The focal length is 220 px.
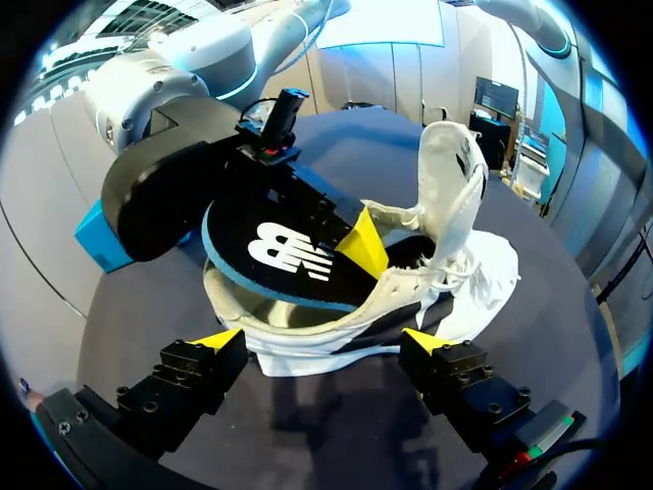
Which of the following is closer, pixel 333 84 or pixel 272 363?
pixel 272 363

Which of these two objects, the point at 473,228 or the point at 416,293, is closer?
the point at 416,293

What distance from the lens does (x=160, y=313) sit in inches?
9.24

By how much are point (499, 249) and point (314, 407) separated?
0.731 ft

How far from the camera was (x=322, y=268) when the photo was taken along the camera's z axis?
0.12 meters

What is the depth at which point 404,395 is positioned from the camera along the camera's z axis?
0.483ft

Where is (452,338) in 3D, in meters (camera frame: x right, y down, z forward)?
(0.103, 0.070, 0.141)

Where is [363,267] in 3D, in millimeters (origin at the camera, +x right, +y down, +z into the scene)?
(23, 10, 123)

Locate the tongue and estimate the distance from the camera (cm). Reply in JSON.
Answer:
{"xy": [452, 168], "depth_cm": 10.2}

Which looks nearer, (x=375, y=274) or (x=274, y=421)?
(x=375, y=274)

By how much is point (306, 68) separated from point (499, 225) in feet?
7.18

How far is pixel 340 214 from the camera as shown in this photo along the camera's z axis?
110 millimetres

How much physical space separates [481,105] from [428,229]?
2688 millimetres

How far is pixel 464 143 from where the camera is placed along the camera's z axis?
78mm

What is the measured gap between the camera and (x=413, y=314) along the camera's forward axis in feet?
0.41

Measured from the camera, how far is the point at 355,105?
55.27 inches

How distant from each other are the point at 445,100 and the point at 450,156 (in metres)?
2.45

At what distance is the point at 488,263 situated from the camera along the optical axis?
14.1cm
